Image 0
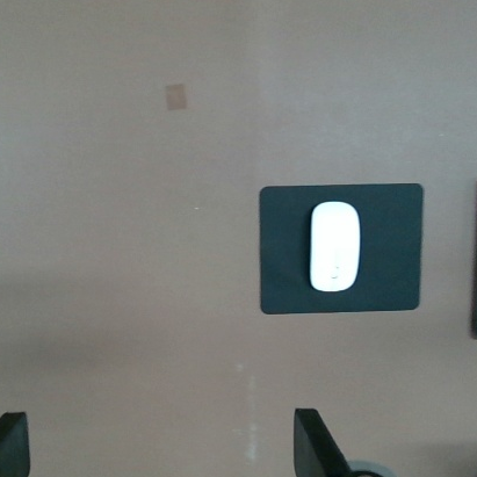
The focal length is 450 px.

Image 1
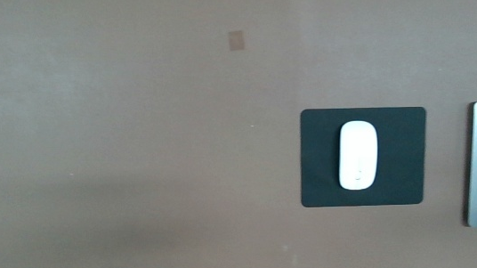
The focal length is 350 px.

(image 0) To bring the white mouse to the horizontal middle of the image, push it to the left.
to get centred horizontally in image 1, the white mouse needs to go left.
